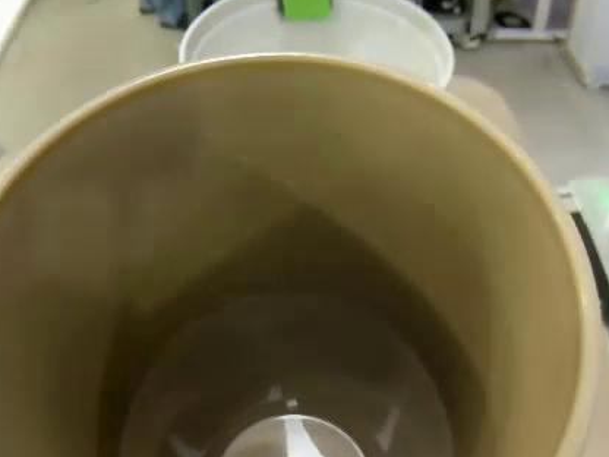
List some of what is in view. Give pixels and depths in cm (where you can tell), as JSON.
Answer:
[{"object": "brown cup", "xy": [262, 347], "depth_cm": 14.1}, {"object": "white bowl", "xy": [365, 30]}]

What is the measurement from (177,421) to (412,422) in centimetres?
6.3

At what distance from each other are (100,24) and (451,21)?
1.691m

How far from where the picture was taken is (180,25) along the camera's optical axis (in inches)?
90.09

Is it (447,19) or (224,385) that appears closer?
(224,385)

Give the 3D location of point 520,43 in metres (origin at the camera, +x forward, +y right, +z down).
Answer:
(2.092, 0.940, -0.809)

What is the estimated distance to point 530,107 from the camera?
185.0cm

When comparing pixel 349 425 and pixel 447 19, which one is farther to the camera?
pixel 447 19

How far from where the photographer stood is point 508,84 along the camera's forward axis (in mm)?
1932

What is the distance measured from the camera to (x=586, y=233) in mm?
599

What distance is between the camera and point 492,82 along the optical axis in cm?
194.1

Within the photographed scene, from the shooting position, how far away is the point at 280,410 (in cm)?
14.1

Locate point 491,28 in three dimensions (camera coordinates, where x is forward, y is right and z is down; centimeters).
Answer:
(212.4, 82.1, -87.5)

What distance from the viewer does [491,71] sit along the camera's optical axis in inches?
78.03

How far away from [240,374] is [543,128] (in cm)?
190.7

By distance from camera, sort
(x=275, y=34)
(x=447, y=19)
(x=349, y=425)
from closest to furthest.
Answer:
(x=349, y=425), (x=275, y=34), (x=447, y=19)

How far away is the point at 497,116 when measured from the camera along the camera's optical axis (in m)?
0.538

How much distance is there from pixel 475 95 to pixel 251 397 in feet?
1.652
